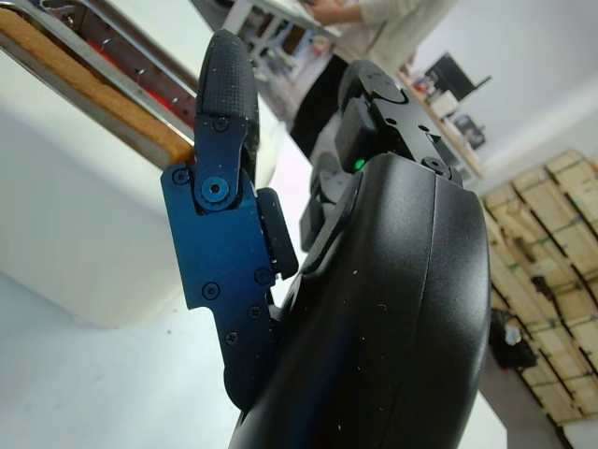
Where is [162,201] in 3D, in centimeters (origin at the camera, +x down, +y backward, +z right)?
(-0.9, -13.1, -6.0)

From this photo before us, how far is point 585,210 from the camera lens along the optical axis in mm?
2586

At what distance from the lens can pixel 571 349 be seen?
8.513 feet

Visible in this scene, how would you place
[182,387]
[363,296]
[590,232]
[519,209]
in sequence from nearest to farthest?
[363,296], [182,387], [590,232], [519,209]

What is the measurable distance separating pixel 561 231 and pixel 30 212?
12.498 feet

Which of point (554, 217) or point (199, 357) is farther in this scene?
point (554, 217)

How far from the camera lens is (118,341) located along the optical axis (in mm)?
220

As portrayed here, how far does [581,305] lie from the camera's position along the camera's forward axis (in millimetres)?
2555

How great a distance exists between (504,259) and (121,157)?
3.916 meters

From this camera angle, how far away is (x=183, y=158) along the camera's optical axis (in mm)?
143

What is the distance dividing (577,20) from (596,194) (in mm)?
1706

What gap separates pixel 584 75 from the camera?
2696mm

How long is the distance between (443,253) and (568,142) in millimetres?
4091

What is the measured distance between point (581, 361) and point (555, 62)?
295.1 cm

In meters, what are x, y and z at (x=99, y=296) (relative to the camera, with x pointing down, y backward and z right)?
(0.050, -0.186, -0.127)

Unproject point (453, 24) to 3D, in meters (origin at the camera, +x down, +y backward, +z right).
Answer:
(-2.166, -3.073, 1.796)

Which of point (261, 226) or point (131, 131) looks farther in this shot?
point (131, 131)

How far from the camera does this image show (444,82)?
10.088ft

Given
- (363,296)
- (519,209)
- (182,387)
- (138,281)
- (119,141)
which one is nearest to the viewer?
(363,296)

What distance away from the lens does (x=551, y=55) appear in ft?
9.152

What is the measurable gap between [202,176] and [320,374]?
0.054m

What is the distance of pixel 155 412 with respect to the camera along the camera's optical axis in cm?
21.3
